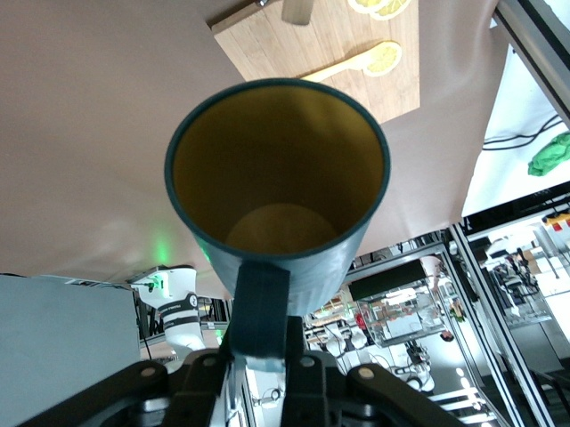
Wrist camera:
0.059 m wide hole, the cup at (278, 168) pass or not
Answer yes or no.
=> no
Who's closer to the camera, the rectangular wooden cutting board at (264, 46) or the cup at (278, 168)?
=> the cup
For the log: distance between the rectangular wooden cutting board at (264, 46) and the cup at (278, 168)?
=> roughly 12.1 in
